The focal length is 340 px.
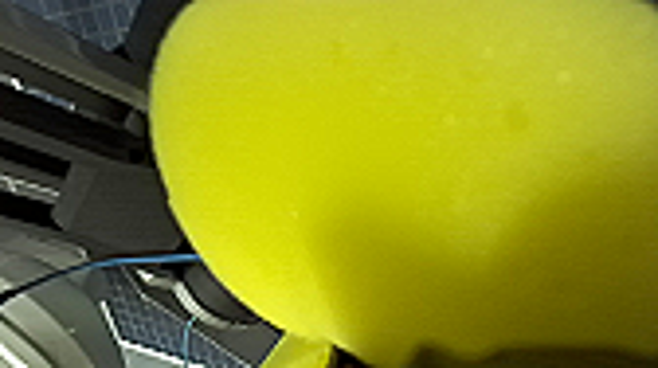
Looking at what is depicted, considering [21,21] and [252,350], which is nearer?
[21,21]

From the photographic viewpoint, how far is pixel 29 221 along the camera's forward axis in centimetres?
24.7

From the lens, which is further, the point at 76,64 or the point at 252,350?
the point at 252,350

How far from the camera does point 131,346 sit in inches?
52.16

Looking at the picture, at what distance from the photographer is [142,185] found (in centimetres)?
23.8

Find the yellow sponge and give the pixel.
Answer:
[421, 166]

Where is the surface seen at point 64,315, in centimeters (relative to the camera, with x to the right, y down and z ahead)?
(-42.8, 21.5, 57.0)

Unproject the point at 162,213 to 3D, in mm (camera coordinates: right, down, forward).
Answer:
(-120, 20, 261)

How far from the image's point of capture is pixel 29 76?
205 millimetres

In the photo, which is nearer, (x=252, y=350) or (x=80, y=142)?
(x=80, y=142)

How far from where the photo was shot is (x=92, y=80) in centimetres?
21.3

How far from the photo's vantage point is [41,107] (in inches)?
7.48

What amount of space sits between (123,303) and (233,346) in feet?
3.288

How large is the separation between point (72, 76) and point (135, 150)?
0.057m

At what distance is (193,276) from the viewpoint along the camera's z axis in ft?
1.012

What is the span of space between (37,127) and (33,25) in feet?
0.205

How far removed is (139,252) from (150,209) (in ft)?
0.202

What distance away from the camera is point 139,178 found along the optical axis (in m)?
0.230
